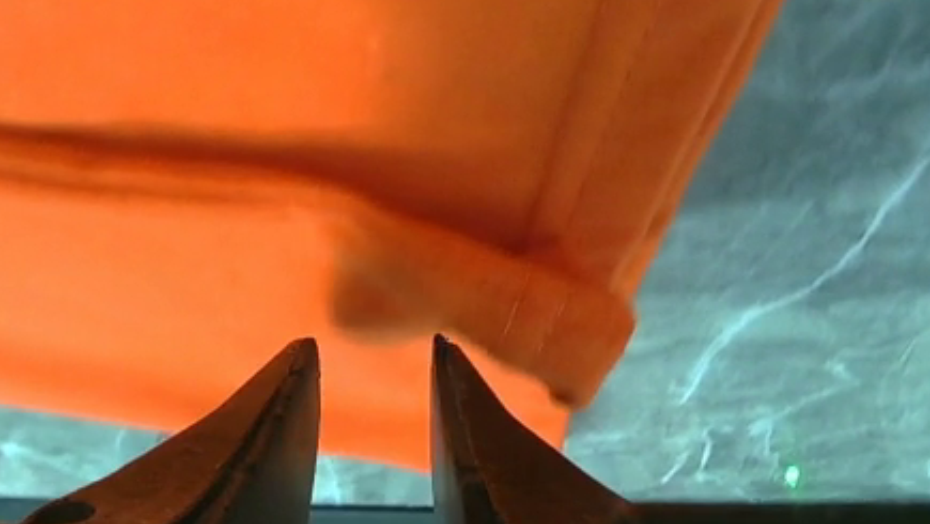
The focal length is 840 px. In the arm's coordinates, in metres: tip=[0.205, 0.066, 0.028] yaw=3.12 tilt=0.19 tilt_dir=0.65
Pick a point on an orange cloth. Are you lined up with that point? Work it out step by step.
Orange cloth: pixel (135, 67)
Where the gripper would land: (382, 302)
Gap right in the image ≈ -0.036 m
Gap up in the image ≈ 0.048 m
Image right, in the arm's axes = (cos(yaw), sin(yaw)) = (cos(3.12), sin(3.12)) = (-1.000, 0.022)
Image up, in the arm's axes = (-sin(yaw), cos(yaw)) = (-0.022, -1.000)
Move = gap right * image right + gap up * image up = -0.036 * (-1.000, 0.022) + 0.048 * (-0.022, -1.000) = (0.035, -0.049) m
Target = tip + move = (0.205, 0.066) + (0.035, -0.049) = (0.240, 0.017) m
Distance to move = sqrt(0.035^2 + (-0.049)^2) = 0.060 m
Lined up (within 0.02 m)? 0.060 >= 0.02, so no
